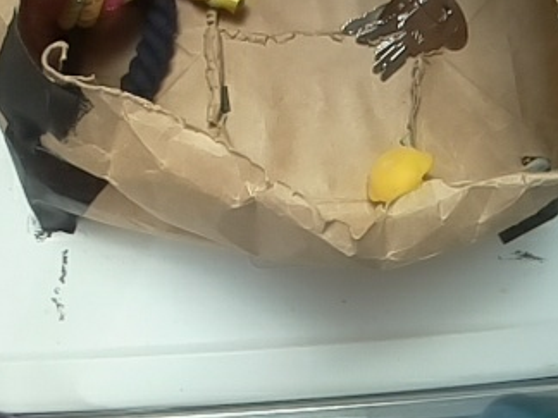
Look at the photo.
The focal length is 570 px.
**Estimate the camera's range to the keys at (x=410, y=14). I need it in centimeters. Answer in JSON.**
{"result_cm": 30.6}

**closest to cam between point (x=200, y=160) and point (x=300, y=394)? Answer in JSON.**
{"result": "point (x=200, y=160)"}

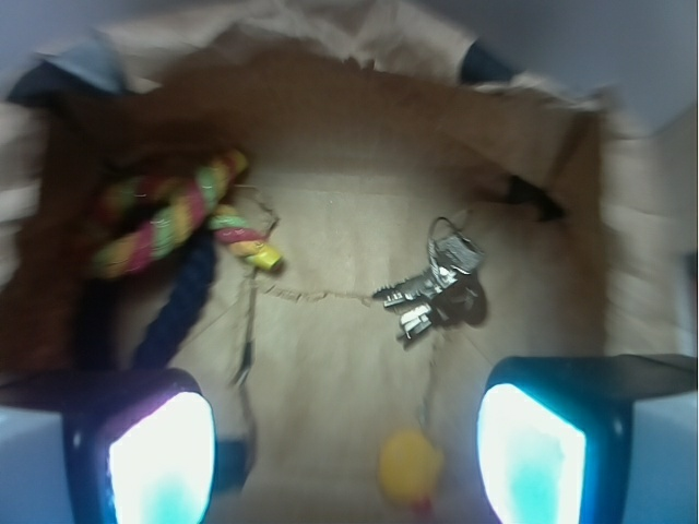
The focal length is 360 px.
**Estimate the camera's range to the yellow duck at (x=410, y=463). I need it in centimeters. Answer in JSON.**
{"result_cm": 16.5}

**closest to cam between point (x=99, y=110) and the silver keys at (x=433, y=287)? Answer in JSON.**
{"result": "point (x=99, y=110)"}

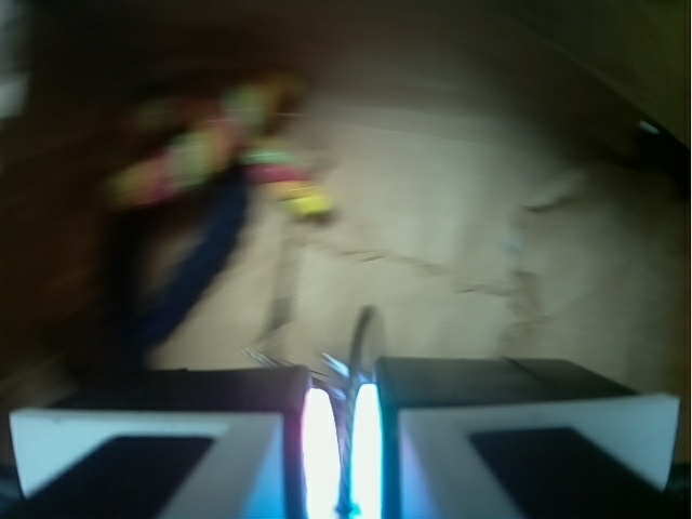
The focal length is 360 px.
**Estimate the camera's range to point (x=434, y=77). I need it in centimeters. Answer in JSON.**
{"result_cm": 15.8}

